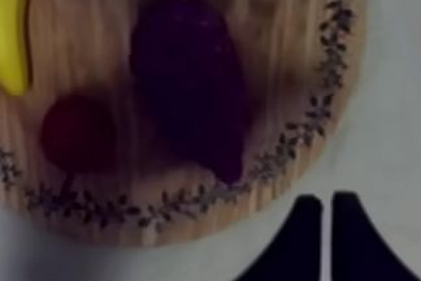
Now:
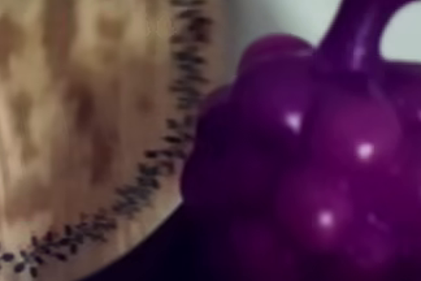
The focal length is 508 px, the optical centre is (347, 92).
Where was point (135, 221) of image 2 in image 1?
[265, 184]
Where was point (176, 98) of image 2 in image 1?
[319, 78]
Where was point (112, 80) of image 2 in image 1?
[261, 53]
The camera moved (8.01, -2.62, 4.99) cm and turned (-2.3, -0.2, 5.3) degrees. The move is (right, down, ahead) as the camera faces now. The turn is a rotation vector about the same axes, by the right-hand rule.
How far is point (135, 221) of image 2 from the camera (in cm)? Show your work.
In image 1: (265, 184)
Lens distortion: too large to triangulate
Estimated depth ≈ 27.7 cm
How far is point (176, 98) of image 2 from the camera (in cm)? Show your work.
In image 1: (319, 78)
Lens distortion: too large to triangulate
Estimated depth ≈ 28.6 cm
